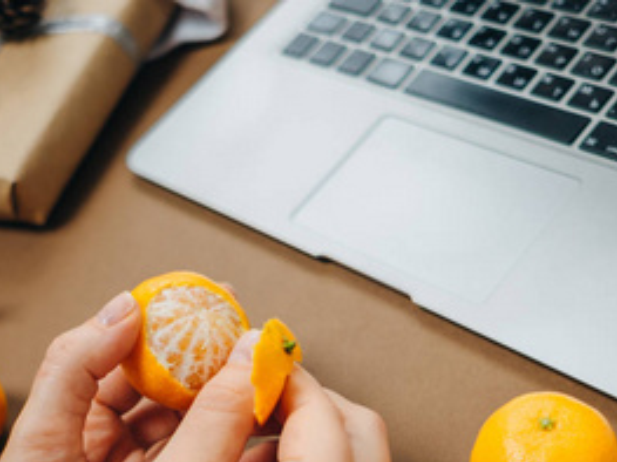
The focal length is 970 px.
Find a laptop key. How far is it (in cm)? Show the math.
Location: (498, 106)
Edges: (411, 83), (582, 130)
Apparent size = √((582 − 411)² + (130 − 83)²) = 177 px
Real size ≈ 8.6 cm
Depth = focal length × real size ÷ apparent size = 970 × 8.6 ÷ 177 = 47.1 cm
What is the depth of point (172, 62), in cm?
59.5
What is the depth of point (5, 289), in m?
0.517
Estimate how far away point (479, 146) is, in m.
0.466
